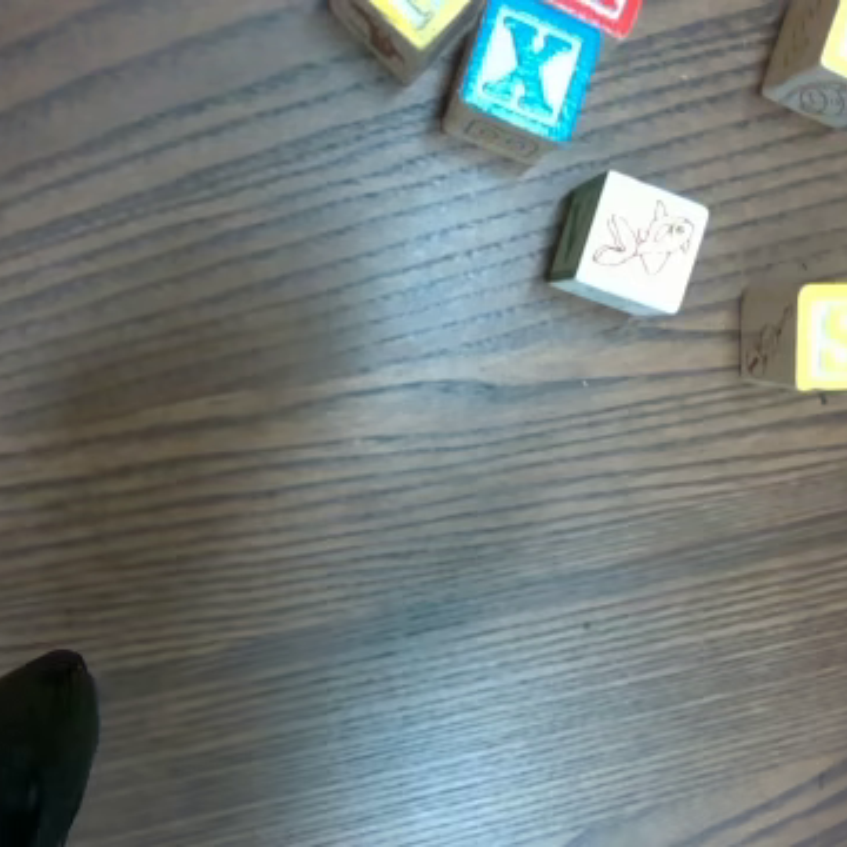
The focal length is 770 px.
In standard image pixel coordinates, would the check x(the sketch block at pixel (631, 234)) > x(the yellow block at pixel (841, 307)) pass? Answer: No.
From the camera's view, does the sketch block at pixel (631, 234) add to the count of things on the gripper's left side? Answer: No.
Which half of the photo could you skip when looking for the yellow block at pixel (841, 307), right or left? Answer: Left.
